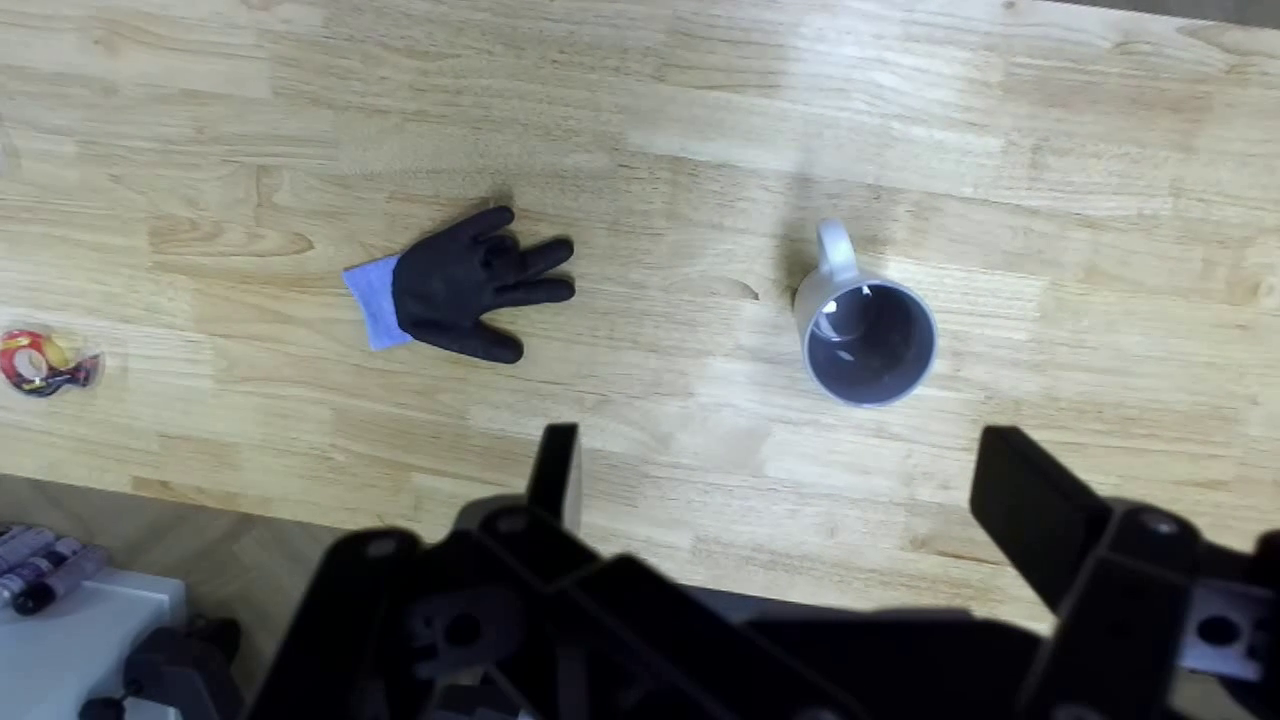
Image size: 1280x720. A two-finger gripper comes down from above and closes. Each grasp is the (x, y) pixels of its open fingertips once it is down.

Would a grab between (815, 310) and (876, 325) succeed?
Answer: No

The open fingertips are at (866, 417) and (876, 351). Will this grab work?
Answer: Yes

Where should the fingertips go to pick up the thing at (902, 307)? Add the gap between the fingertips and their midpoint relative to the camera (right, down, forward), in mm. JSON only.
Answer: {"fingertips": [[787, 313], [828, 320]], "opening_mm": 28, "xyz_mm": [110, -32, 493]}

